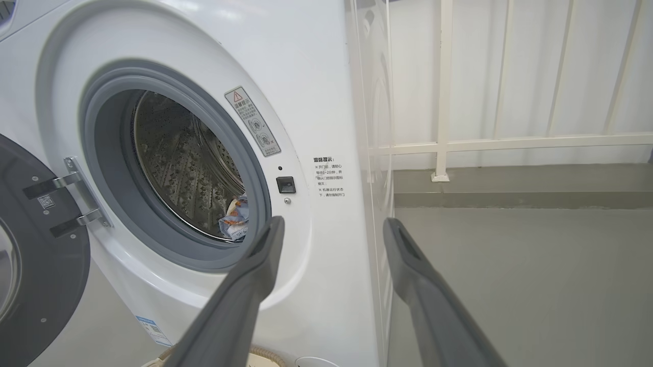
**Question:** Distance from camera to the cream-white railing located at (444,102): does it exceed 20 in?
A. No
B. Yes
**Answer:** B.

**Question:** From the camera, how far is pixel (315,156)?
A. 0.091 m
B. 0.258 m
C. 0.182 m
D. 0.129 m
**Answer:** B.

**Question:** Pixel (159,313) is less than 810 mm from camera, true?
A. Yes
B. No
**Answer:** A.

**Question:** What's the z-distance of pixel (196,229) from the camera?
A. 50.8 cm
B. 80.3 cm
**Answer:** A.

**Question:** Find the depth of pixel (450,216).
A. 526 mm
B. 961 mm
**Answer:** B.

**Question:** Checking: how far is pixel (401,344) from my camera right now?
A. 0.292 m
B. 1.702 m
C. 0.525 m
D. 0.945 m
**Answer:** C.

